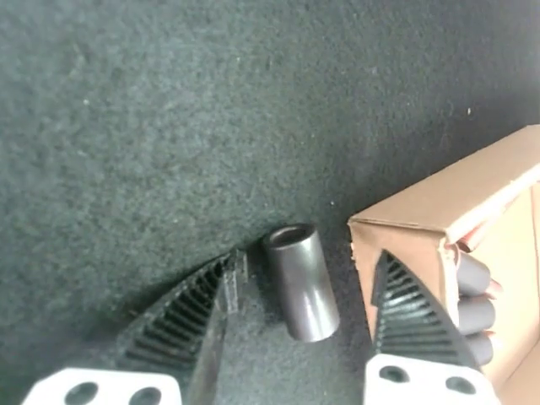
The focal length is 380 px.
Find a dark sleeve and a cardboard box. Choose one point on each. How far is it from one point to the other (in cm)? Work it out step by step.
Dark sleeve: pixel (303, 286), depth ≈ 12.9 cm
Cardboard box: pixel (439, 211), depth ≈ 14.9 cm
Difference in the image plane ≈ 6.0 cm
Depth difference = 14.9 − 12.9 = 2.0 cm
Straight-line distance = √(difference in the image plane² + depth difference²) = √(6.0² + 2.0²) = 6.3 cm
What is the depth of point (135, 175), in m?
0.109
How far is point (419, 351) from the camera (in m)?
0.087
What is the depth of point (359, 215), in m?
0.163
